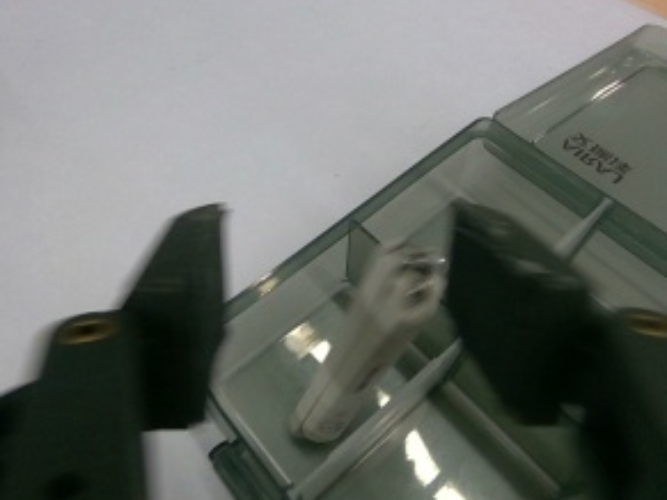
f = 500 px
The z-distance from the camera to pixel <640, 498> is 6 centimeters.
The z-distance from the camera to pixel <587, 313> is 8 centimeters.
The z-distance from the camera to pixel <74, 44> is 26 centimeters.
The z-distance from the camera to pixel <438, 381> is 16 centimeters.
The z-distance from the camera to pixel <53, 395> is 6 centimeters.
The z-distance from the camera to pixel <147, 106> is 24 centimeters.
